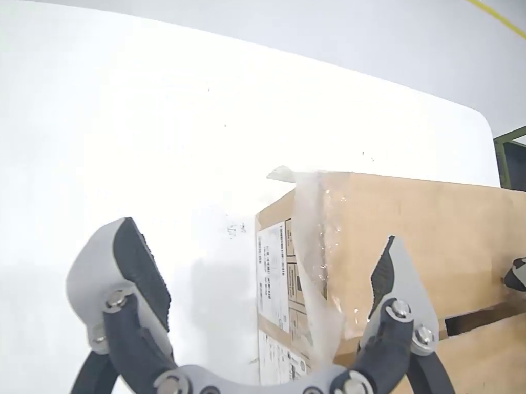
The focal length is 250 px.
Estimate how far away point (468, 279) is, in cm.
20.2
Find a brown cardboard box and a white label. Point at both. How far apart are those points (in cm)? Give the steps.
Brown cardboard box: at (462, 236), depth ≈ 20.8 cm
White label: at (271, 240), depth ≈ 25.7 cm
Offset across the image ≈ 16.7 cm
Depth offset = 25.7 − 20.8 = 4.9 cm
Total distance = √(offset across the image² + depth offset²) = √(16.7² + 4.9²) = 17.4 cm
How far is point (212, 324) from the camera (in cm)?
29.1
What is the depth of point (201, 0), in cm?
101.4
